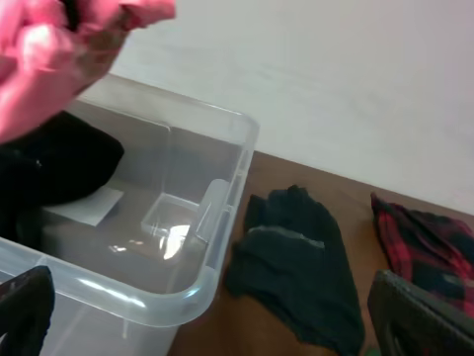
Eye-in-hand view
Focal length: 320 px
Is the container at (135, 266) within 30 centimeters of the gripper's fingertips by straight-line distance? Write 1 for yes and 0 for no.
1
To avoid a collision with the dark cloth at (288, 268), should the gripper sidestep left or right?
left
